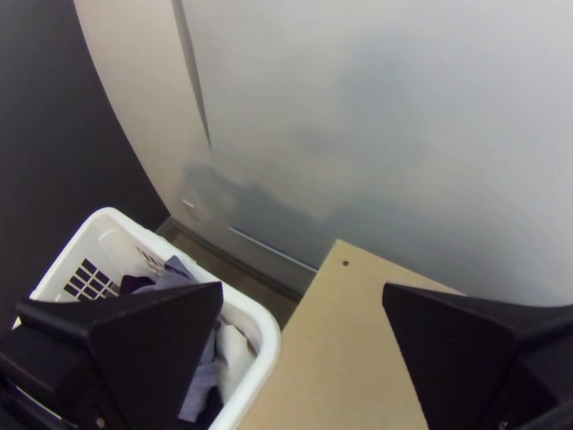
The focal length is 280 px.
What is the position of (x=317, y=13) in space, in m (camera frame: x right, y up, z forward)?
(0.032, 0.238, 0.258)

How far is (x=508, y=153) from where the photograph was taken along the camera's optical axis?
0.24 metres

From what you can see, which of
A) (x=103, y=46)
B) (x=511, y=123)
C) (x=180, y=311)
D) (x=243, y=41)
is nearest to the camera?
(x=180, y=311)

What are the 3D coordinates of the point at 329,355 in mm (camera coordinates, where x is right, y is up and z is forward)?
(43, -148, 260)

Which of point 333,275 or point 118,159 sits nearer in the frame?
point 333,275

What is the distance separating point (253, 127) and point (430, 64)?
0.32 m

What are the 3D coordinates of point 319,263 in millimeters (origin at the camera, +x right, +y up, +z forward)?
(87, -130, 716)

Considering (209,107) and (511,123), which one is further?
(209,107)

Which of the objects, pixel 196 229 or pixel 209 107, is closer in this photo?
pixel 209 107

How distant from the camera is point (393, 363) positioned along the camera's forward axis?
245 millimetres

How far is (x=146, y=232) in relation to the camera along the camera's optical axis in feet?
1.23

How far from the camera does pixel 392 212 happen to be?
1.383ft

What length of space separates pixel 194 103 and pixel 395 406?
60.9 centimetres

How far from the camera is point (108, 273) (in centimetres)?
45.1

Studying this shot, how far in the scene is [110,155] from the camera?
903 millimetres

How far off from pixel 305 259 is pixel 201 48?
0.58 metres

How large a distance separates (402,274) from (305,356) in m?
0.15

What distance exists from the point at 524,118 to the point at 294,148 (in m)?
0.35

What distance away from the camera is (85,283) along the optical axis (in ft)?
1.35

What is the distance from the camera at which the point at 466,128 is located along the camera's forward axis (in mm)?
256

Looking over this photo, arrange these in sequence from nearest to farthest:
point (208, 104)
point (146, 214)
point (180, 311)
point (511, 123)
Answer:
point (180, 311)
point (511, 123)
point (208, 104)
point (146, 214)

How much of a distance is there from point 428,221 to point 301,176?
0.24m

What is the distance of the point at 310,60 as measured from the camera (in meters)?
0.32
